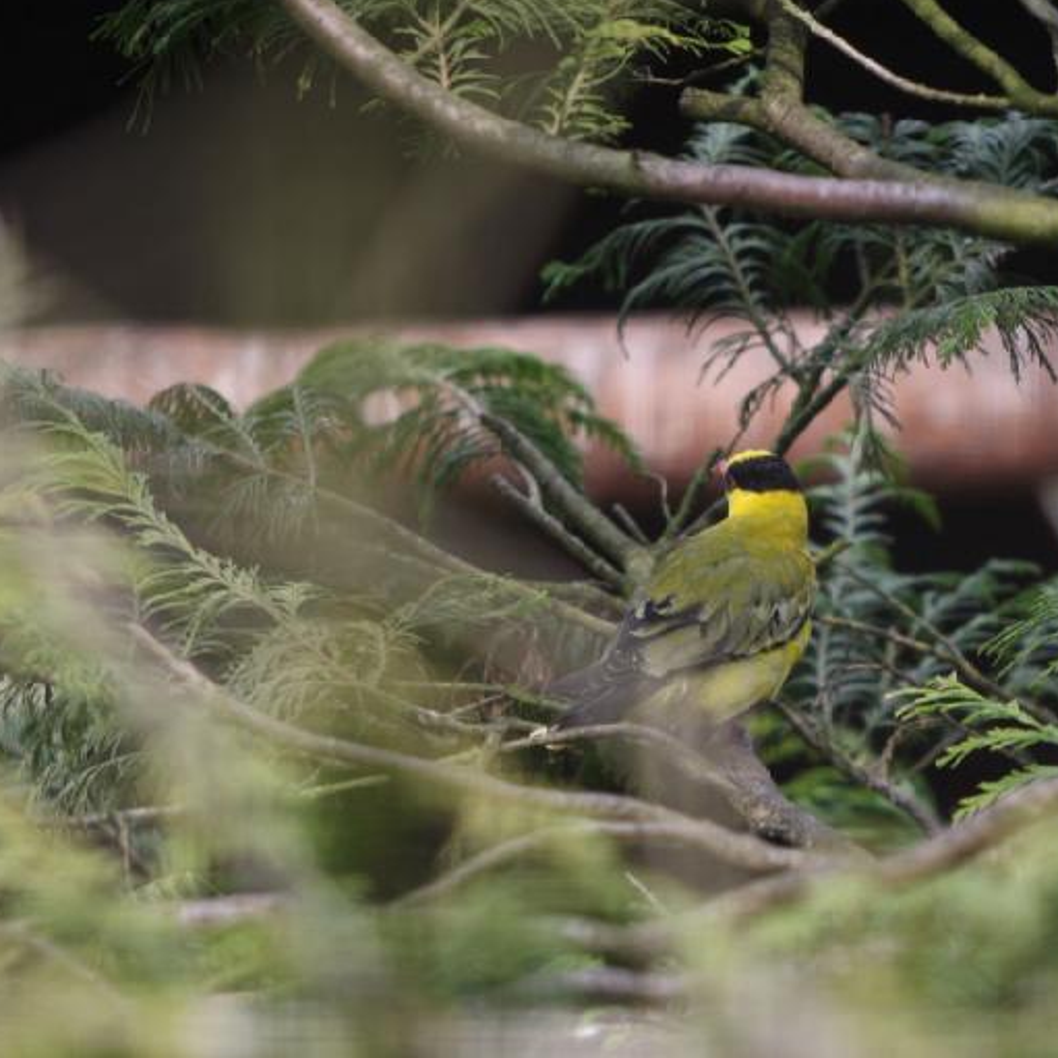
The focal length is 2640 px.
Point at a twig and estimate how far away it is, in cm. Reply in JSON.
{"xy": [452, 775], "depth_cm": 146.5}
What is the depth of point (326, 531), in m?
2.147
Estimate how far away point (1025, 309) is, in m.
1.931
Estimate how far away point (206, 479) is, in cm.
214.5
